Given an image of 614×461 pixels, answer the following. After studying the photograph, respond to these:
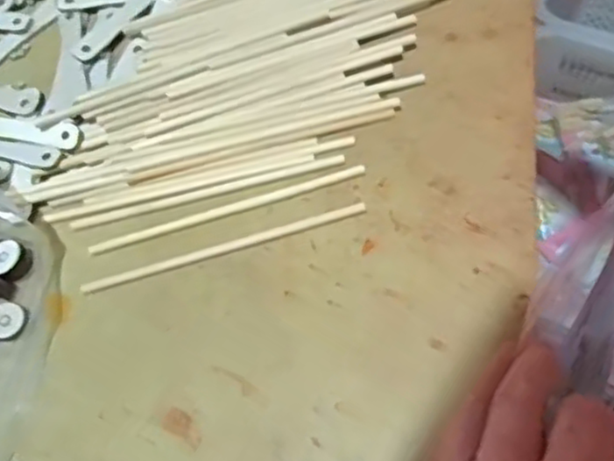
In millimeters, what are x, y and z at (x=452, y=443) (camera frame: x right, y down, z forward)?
(54, 80, 249)

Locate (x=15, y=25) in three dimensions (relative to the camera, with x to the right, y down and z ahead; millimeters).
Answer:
(-182, -127, 453)

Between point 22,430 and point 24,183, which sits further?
point 24,183

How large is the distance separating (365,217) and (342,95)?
0.08 metres

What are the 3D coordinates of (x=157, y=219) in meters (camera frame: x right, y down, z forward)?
(-0.078, -0.005, 0.368)

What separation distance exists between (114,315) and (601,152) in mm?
731

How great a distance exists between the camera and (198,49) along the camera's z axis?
1.332 ft

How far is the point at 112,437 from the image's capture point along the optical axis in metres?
0.32

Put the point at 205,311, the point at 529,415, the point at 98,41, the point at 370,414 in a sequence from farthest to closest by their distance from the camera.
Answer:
1. the point at 98,41
2. the point at 205,311
3. the point at 370,414
4. the point at 529,415

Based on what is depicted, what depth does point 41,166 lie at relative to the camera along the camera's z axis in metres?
0.39

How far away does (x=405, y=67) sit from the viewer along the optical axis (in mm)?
393

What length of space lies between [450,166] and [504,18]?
10.4cm

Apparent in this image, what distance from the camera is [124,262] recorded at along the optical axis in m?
0.36

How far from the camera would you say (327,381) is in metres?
0.31

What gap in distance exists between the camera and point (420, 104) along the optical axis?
1.250ft

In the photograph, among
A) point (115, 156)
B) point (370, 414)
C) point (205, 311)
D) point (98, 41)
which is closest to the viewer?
point (370, 414)

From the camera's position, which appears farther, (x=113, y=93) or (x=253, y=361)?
(x=113, y=93)

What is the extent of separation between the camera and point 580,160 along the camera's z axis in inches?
34.82

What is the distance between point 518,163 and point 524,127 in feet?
0.07

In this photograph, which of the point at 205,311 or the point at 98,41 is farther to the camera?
the point at 98,41

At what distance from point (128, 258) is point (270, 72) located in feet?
0.42

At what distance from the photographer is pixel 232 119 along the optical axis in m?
0.38

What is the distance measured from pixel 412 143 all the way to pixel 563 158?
2.009 feet
